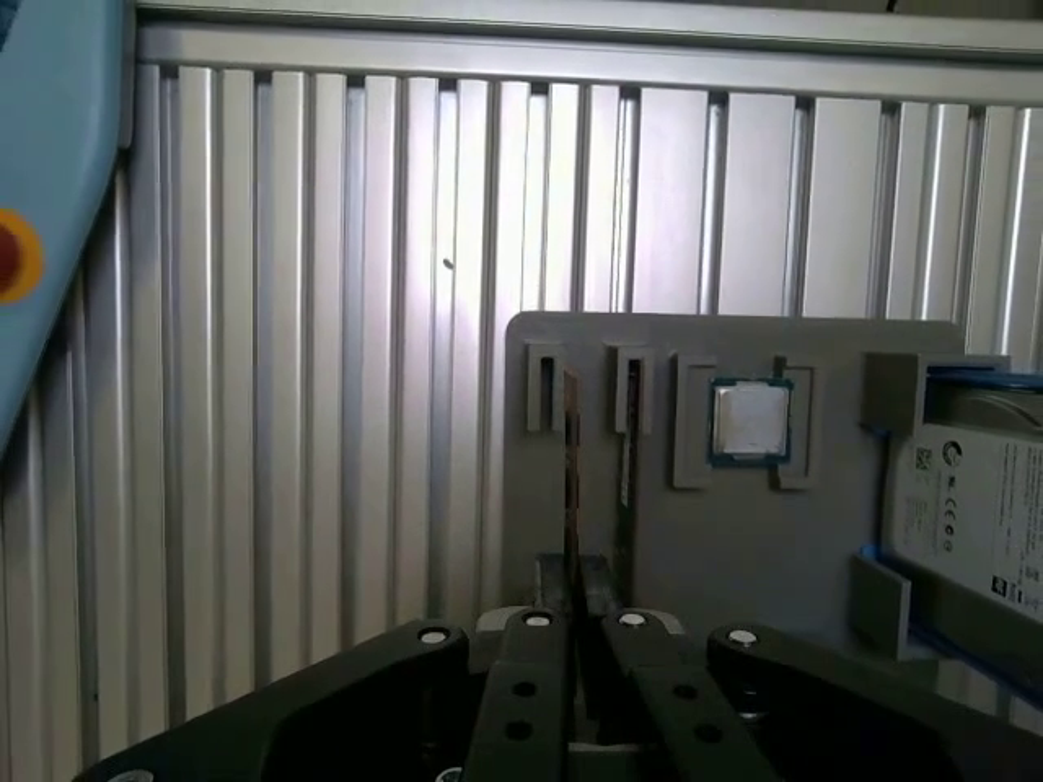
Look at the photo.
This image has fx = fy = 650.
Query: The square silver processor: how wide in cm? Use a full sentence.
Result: The real-world width of the square silver processor is close to 3.2 cm.
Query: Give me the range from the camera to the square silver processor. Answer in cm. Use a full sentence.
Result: The camera is separated from the square silver processor by 27.4 cm.
